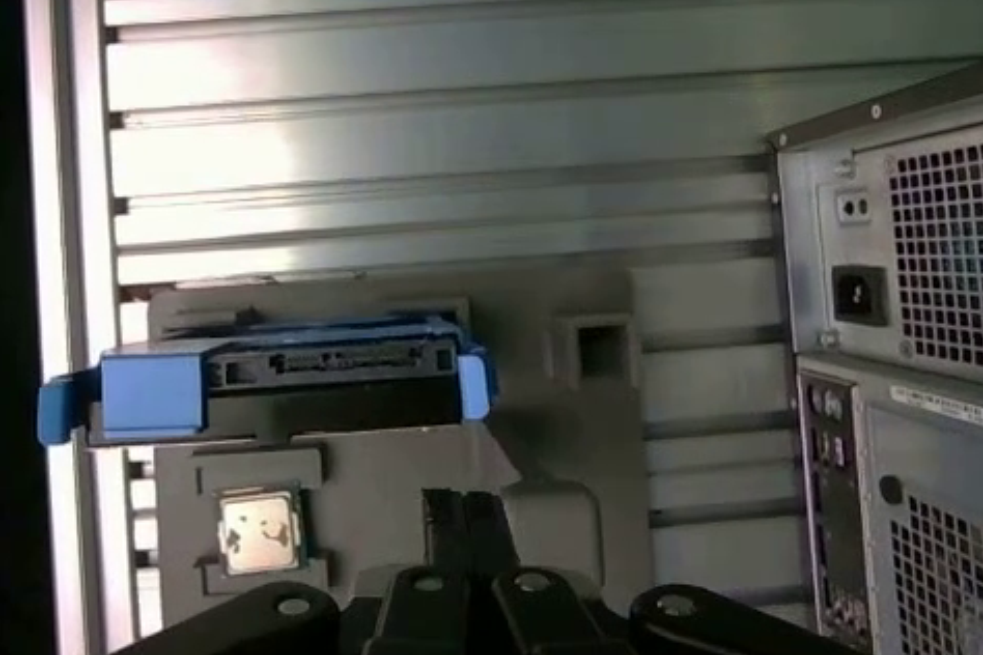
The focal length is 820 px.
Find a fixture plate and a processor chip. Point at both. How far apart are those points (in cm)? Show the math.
Fixture plate: at (575, 434), depth: about 36.7 cm
Processor chip: at (258, 531), depth: about 34.7 cm
Gap across the image: about 14.3 cm
Depth gap = 36.7 - 34.7 = 2.0 cm
Distance = sqrt(gap across the image^2 + depth gap^2) = sqrt(14.3^2 + 2.0^2) = 14.4 cm
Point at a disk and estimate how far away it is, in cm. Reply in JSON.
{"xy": [274, 376], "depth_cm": 21.7}
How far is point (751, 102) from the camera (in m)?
0.382
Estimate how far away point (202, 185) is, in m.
0.374
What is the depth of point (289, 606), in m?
0.105
